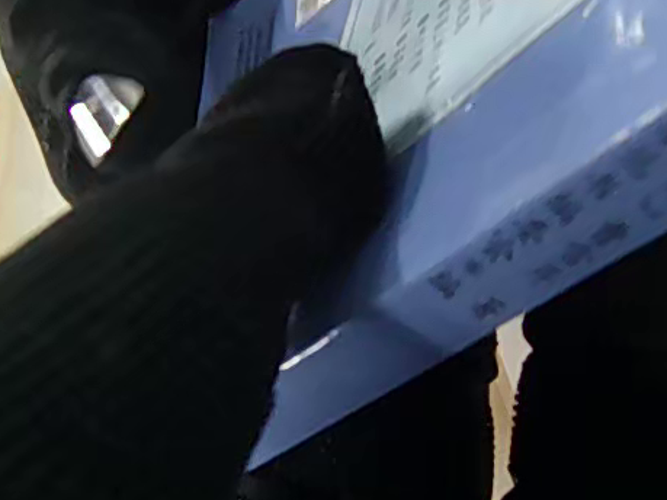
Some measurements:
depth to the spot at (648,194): 80 mm
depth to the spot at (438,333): 95 mm
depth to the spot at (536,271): 88 mm
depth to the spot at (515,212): 83 mm
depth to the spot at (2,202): 851 mm
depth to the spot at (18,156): 904 mm
